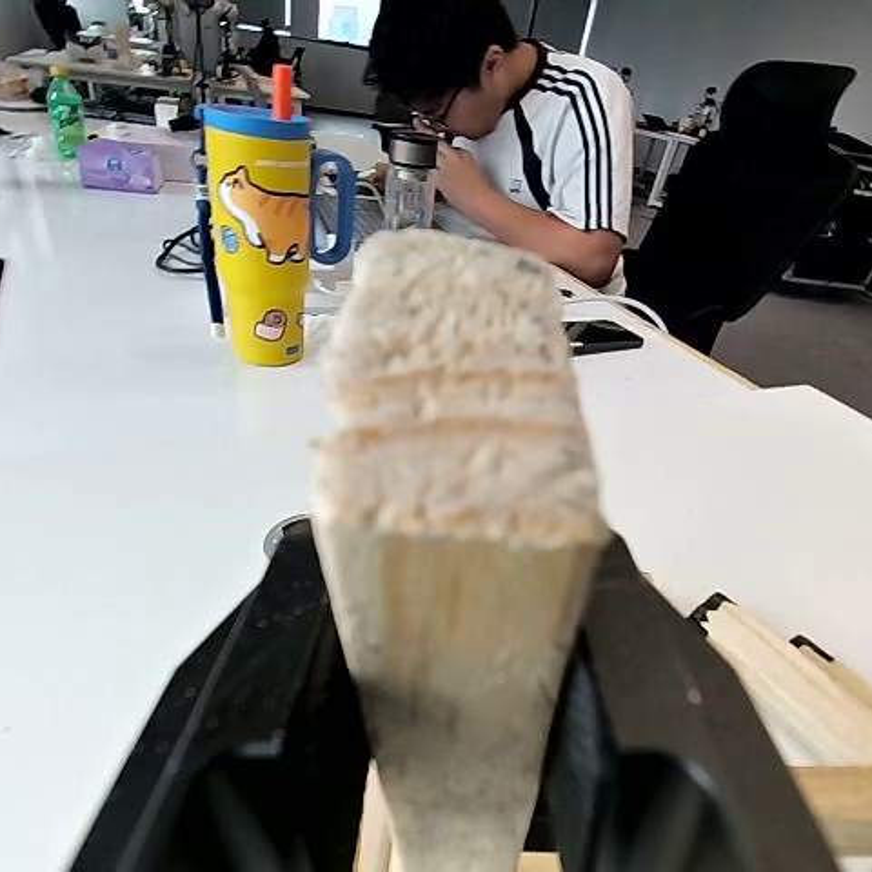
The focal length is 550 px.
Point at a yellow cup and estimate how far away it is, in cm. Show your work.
Position in the image: (264, 162)
Edge pixels: (277, 120), (292, 363)
Apparent span = sqrt((292 - 277)^2 + (363 - 120)^2) = 243 px
Physical span: about 20.8 cm
Distance from the camera = focal length * physical span / apparent span = 550 * 20.8 / 243 = 47.1 cm
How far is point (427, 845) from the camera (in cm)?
8.7
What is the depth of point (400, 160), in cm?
71.6
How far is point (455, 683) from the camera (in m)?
0.060
